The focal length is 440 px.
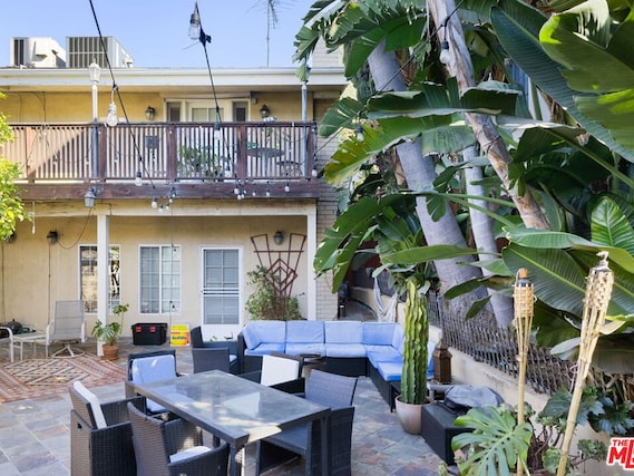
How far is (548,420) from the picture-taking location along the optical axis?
3.08 metres

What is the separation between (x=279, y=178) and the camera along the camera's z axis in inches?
356

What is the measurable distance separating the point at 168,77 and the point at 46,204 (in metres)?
3.96

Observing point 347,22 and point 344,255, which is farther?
point 347,22

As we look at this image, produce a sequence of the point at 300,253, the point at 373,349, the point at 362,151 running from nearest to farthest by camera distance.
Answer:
the point at 362,151
the point at 373,349
the point at 300,253

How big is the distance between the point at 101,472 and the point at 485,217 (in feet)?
15.4

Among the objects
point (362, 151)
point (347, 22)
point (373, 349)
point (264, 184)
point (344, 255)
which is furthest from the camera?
point (264, 184)

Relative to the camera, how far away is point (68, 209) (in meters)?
9.52

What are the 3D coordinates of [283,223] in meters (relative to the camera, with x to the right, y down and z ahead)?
(-0.85, -0.36, 10.99)

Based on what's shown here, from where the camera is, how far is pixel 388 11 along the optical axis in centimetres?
505

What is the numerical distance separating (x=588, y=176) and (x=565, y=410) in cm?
170

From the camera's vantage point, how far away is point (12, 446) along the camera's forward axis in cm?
481

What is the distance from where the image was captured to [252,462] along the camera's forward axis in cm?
460

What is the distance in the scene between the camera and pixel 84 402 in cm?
349

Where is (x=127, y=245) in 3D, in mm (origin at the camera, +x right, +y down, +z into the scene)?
(-4801, 198, 10924)

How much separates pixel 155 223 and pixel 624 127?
10456 millimetres

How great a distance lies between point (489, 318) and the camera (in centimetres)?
571

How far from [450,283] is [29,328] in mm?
10229

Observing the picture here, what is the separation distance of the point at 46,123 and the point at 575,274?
11.0 metres

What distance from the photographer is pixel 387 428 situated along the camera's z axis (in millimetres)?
5399

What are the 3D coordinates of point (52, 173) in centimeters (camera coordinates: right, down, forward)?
(-552, -135, 896)

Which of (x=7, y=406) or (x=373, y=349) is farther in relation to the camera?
(x=373, y=349)

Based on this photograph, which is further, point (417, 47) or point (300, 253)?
point (300, 253)
